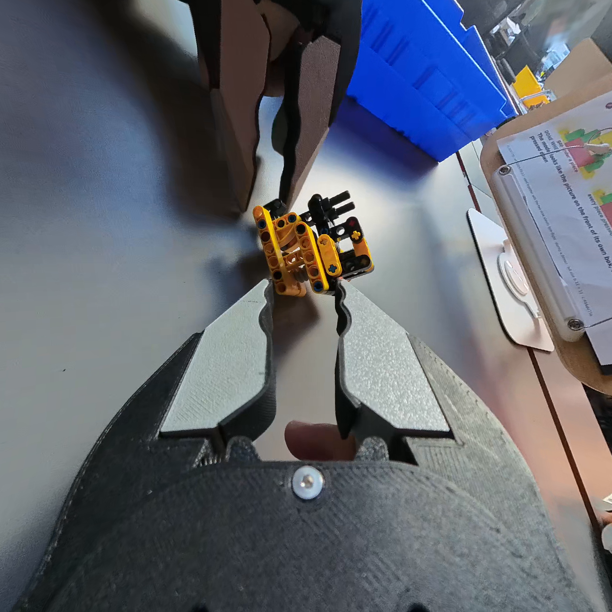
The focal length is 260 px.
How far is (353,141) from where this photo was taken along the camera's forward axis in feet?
0.969

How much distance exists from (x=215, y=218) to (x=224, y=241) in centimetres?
1.7

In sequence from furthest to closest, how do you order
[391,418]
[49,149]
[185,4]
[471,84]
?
1. [471,84]
2. [185,4]
3. [49,149]
4. [391,418]

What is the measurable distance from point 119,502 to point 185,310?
99 millimetres

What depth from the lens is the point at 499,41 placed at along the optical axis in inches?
142.67

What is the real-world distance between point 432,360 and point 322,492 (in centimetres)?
5.5

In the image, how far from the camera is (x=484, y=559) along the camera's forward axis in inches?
1.61

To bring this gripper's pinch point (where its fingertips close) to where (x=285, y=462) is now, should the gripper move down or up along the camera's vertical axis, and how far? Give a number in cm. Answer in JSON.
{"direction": "down", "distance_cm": 4.6}

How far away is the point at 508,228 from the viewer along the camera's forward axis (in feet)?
1.014

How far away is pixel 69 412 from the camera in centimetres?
10.1

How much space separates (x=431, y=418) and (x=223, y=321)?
0.249ft

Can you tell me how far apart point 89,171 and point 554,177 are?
43.5cm

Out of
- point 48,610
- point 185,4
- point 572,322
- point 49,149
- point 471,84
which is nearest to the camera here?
point 48,610

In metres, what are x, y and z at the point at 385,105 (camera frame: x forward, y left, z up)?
(0.332, -0.103, 0.258)

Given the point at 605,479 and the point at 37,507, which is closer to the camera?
the point at 37,507

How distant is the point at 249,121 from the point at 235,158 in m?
0.021

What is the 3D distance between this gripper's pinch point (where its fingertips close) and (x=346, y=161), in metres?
0.189

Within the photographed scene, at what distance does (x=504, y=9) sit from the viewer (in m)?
1.029

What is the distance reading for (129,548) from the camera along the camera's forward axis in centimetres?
4.2

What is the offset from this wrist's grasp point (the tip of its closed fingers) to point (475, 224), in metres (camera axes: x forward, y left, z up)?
(0.251, -0.266, 0.114)

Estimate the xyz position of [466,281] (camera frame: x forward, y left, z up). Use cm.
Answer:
(33.1, -20.7, 3.1)

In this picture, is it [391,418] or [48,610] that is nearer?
[48,610]

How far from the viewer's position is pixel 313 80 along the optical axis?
151mm

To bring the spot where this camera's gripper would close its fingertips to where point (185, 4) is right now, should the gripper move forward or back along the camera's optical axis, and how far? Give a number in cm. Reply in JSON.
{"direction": "forward", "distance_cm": 6.5}

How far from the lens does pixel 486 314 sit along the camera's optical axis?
33.0 centimetres

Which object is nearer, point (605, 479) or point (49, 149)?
point (49, 149)

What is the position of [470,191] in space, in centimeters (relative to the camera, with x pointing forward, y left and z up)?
(46.0, -29.5, 20.5)
